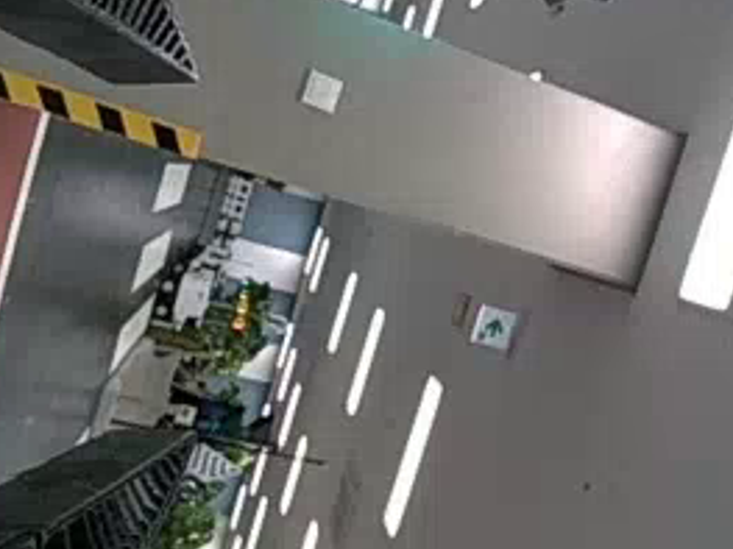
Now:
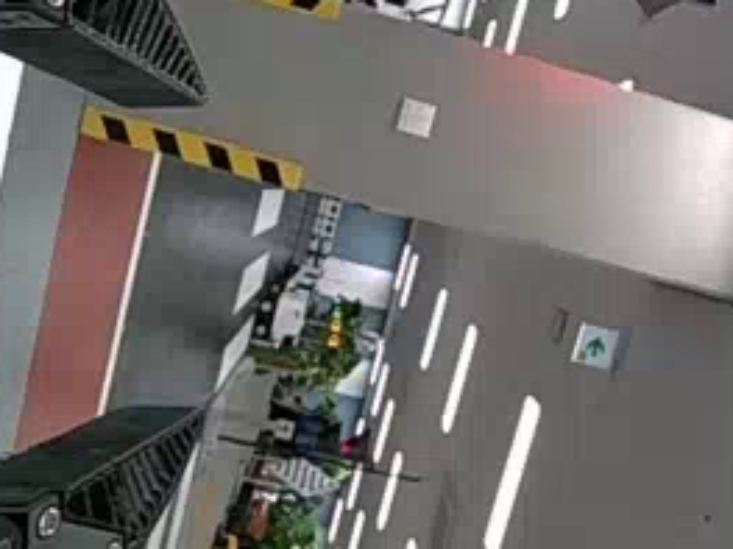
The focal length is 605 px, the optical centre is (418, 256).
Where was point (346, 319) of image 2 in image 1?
[254, 301]
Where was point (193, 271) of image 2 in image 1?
[85, 245]
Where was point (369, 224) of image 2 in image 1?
[281, 206]
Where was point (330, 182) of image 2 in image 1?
[231, 152]
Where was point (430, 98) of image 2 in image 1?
[337, 73]
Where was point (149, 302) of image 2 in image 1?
[32, 276]
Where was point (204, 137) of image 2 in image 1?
[96, 98]
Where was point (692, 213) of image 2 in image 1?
[585, 199]
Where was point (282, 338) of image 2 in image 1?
[185, 320]
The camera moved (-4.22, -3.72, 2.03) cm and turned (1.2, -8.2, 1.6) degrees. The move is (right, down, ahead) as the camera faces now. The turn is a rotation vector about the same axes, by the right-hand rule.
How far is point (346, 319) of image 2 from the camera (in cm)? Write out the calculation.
In image 1: (254, 301)
Lens distortion: small
Corrected for the turn = (254, 301) rotated by (-1.2, 8.2, -1.6) degrees = (345, 316)
Parallax in y = 316 − 319 = -3 px, too small to triangulate
Estimated depth ≈ 1038.8 cm
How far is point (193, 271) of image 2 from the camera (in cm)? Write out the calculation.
In image 1: (85, 245)
Lens distortion: small
Corrected for the turn = (85, 245) rotated by (-1.2, 8.2, -1.6) degrees = (190, 266)
Parallax in y = 266 − 271 = -5 px, too small to triangulate
Estimated depth ≈ 449.0 cm
